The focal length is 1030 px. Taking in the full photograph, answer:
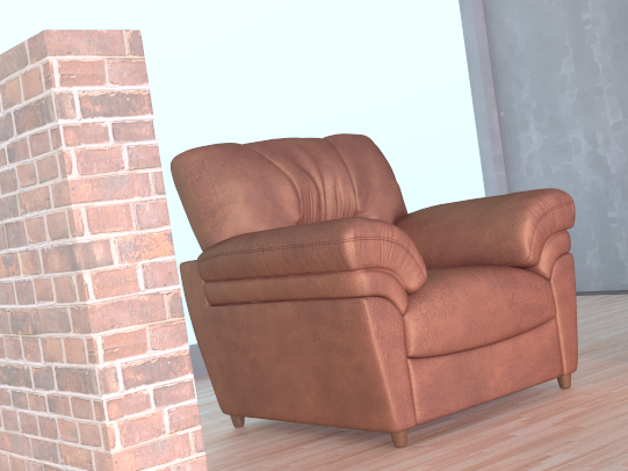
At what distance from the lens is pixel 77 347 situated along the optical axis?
203cm

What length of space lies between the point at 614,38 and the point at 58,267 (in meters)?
3.93

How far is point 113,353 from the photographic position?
199 centimetres

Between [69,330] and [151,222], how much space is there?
0.87ft

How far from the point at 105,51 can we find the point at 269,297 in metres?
1.10

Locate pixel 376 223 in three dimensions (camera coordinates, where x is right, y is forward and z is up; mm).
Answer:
(164, 2683, 31)

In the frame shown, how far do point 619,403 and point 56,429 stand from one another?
1.55 m

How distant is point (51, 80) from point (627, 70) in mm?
3884

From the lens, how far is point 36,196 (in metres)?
2.09

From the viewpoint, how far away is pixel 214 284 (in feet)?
10.4

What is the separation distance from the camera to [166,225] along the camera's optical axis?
2.08 metres

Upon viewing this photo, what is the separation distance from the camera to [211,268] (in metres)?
3.12

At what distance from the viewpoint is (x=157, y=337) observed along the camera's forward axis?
2.05 meters

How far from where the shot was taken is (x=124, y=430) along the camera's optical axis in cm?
199

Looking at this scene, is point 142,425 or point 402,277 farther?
point 402,277

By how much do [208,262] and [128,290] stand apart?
1.11 meters

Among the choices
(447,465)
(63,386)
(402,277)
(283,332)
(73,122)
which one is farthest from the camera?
(283,332)

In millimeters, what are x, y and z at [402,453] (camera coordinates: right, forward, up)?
(230, 2658, -567)

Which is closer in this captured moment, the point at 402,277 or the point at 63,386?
the point at 63,386

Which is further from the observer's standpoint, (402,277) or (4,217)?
(402,277)

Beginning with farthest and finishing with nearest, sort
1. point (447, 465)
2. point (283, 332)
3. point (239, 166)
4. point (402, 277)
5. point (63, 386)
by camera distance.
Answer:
point (239, 166), point (283, 332), point (402, 277), point (447, 465), point (63, 386)

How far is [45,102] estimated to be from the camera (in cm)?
199

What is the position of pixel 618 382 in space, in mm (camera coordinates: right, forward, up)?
(941, 3127, -454)
